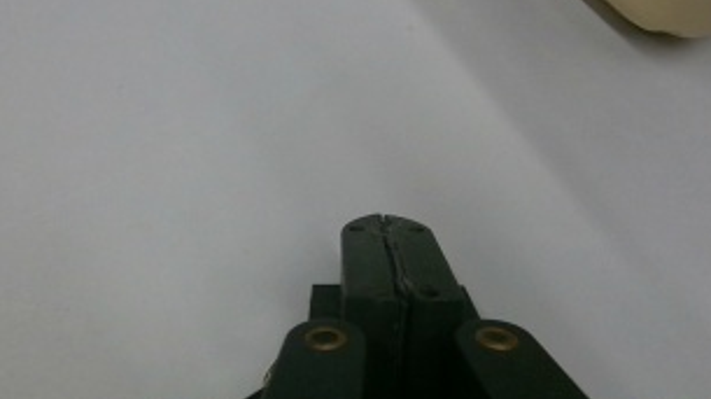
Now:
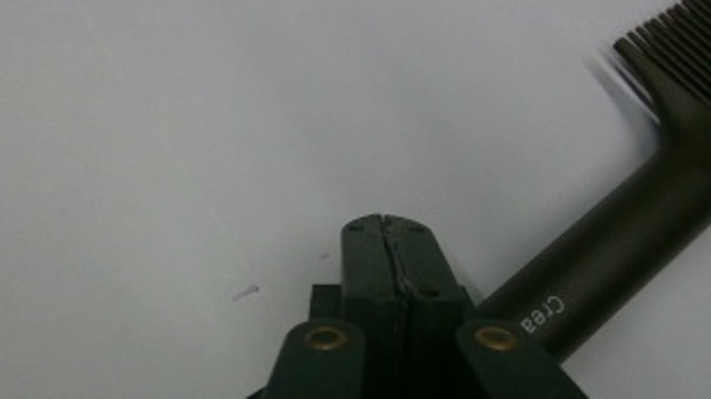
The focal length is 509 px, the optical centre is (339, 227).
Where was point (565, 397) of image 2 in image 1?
on the gripper
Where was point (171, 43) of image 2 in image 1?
out of view
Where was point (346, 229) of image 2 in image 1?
on the gripper
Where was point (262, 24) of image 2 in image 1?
out of view
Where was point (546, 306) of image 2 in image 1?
out of view
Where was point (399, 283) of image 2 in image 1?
on the gripper
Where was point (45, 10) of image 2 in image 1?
out of view
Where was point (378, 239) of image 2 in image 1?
on the gripper
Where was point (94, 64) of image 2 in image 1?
out of view
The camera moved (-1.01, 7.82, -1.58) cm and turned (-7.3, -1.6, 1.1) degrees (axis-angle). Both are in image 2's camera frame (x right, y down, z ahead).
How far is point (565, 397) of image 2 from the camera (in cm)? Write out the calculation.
Same point in image 1: it moves with the camera, so can't triangulate
Estimated depth ≈ 5.7 cm
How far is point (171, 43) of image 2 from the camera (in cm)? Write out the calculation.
Same point in image 1: out of view, so can't triangulate
Estimated depth ≈ 12.8 cm
